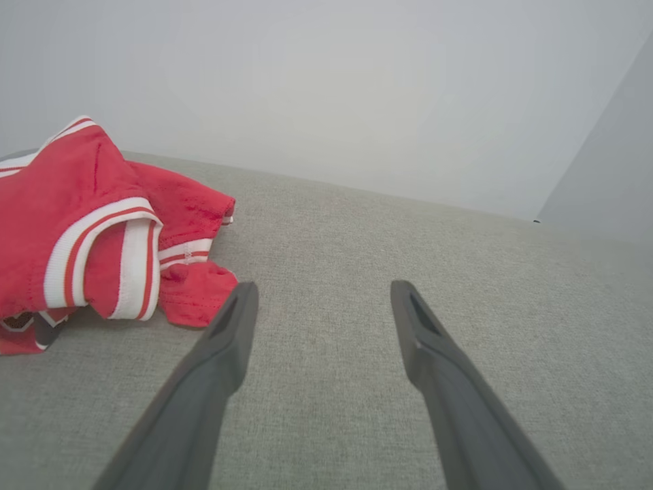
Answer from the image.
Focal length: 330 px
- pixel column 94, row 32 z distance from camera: 18.6 in
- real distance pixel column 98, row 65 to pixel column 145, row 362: 20.7 in
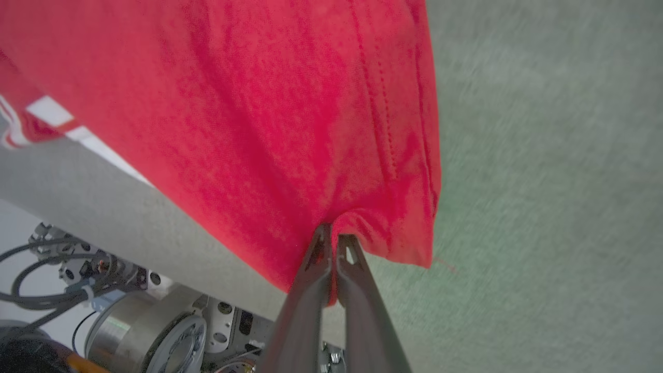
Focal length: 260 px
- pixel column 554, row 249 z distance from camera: 4.1 in
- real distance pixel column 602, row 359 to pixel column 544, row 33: 6.2 in
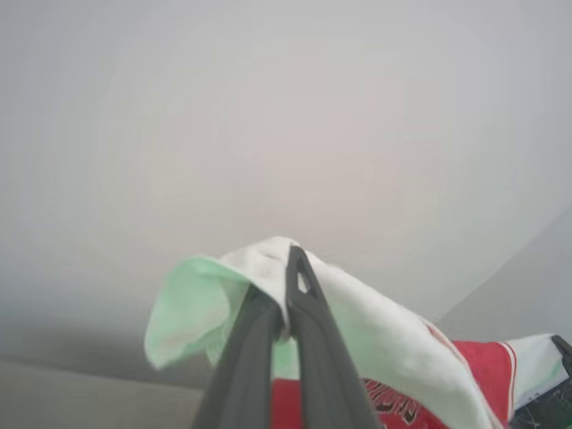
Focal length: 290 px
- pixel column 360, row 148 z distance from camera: 14.0 in
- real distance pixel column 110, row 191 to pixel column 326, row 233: 10.7 in
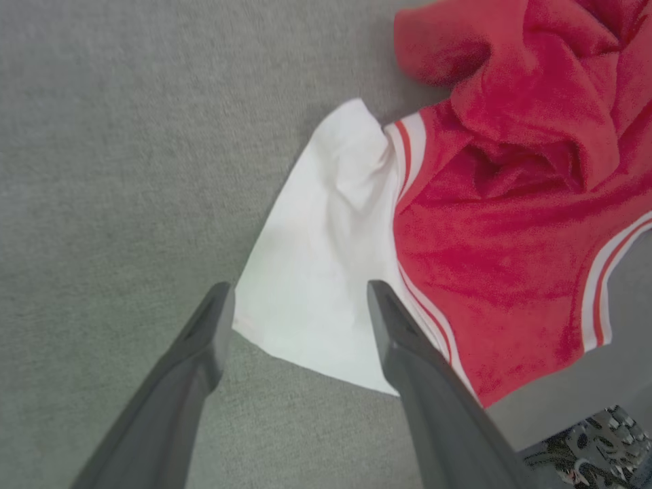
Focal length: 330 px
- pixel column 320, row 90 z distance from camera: 6.7 in
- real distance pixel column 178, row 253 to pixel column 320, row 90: 4.3 in
